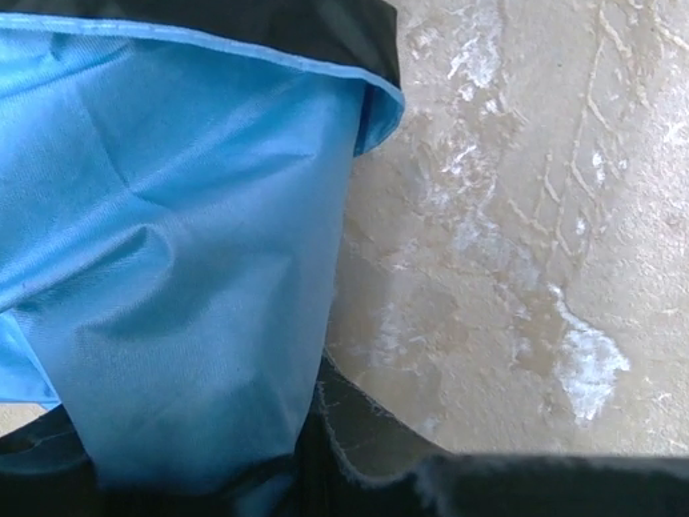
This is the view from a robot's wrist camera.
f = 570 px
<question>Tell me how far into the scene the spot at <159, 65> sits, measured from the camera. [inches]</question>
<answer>2.7in</answer>
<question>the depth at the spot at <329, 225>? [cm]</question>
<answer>8.1cm</answer>
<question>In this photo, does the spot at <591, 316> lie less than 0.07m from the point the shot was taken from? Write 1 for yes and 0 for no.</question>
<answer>0</answer>
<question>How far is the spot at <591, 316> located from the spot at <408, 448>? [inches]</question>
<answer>3.5in</answer>
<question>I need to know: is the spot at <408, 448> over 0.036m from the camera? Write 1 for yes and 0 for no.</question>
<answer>1</answer>
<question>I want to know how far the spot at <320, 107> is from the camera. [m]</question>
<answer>0.077m</answer>
